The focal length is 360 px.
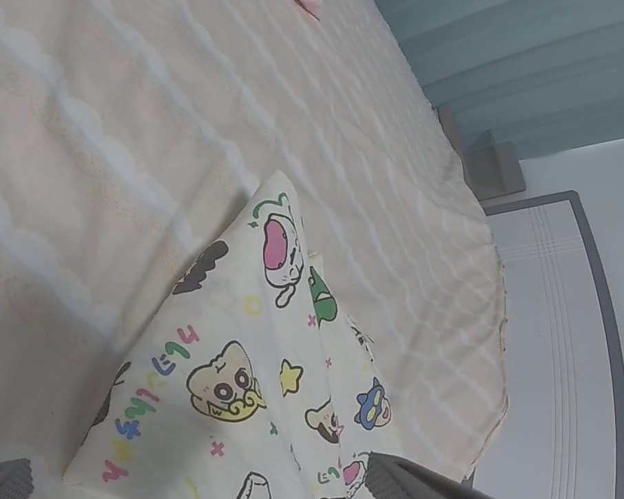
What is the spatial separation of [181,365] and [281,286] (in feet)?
0.257

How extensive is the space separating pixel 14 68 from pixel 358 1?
91.2 centimetres

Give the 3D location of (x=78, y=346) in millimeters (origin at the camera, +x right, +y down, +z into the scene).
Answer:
(-105, 44, 135)

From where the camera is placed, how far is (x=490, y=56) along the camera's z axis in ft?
4.431

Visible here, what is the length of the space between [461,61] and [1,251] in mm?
1677

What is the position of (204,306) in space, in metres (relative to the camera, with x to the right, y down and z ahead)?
(-0.052, 0.028, 0.169)

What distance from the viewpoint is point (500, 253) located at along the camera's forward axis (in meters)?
1.354

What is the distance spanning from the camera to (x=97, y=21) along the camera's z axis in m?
0.180

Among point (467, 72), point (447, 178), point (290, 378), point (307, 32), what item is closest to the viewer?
point (290, 378)

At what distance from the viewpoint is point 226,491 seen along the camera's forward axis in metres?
0.140

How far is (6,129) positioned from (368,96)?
1.901 feet

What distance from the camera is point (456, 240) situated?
85.3 cm

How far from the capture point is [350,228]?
420mm

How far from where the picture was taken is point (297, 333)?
21.9cm

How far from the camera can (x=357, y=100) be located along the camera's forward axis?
1.840ft

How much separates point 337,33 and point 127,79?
1.646ft

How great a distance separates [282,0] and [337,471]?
527 mm

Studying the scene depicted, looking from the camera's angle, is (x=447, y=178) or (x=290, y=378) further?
(x=447, y=178)

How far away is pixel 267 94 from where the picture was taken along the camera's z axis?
1.082 feet

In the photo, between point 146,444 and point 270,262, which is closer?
point 146,444

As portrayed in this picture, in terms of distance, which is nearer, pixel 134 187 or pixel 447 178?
pixel 134 187

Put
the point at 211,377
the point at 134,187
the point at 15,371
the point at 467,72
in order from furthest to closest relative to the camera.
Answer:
1. the point at 467,72
2. the point at 134,187
3. the point at 211,377
4. the point at 15,371

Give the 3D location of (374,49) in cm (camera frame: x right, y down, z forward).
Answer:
(16.0, -44.6, 78.3)
